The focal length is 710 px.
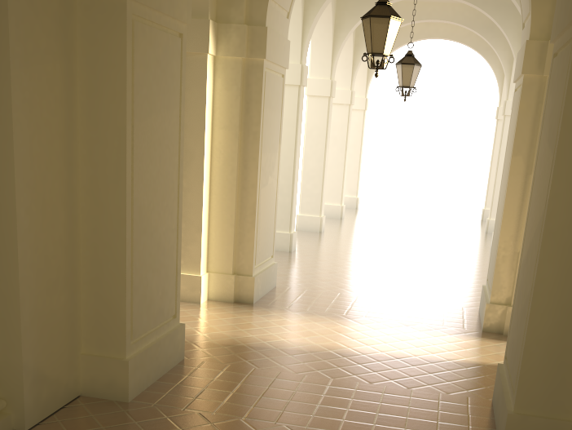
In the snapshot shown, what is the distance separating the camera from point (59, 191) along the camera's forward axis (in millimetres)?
6303

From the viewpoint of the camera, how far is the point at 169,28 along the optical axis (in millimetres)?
7357

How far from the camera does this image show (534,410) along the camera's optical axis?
590 centimetres

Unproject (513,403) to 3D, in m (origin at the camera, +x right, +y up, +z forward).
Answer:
(1.99, -1.62, 6.00)

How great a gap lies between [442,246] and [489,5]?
5.96 meters

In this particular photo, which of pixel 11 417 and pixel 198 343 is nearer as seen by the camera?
pixel 11 417

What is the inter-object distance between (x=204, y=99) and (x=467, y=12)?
14.1 m

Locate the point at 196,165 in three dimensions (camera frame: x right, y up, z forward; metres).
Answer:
(-1.29, 0.70, 10.70)

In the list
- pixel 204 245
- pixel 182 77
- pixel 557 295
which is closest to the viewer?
pixel 557 295

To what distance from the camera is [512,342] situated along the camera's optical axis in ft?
22.1

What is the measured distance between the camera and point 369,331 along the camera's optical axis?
9.89 metres

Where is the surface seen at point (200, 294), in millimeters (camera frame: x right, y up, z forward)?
(-1306, -1208, 10832)

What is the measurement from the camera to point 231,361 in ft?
26.9

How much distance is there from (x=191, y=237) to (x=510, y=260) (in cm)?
468

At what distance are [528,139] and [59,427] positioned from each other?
23.6 ft

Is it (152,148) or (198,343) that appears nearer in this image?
(152,148)

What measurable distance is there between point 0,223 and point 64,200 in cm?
76

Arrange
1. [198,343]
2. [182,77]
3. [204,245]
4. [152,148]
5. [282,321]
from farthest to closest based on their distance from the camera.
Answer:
[204,245] > [282,321] > [198,343] > [182,77] > [152,148]

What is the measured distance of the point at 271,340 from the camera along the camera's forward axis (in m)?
9.13

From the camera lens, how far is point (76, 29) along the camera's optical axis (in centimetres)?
649

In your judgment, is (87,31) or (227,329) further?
(227,329)

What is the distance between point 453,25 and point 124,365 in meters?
22.3

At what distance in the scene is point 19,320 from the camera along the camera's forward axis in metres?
5.79
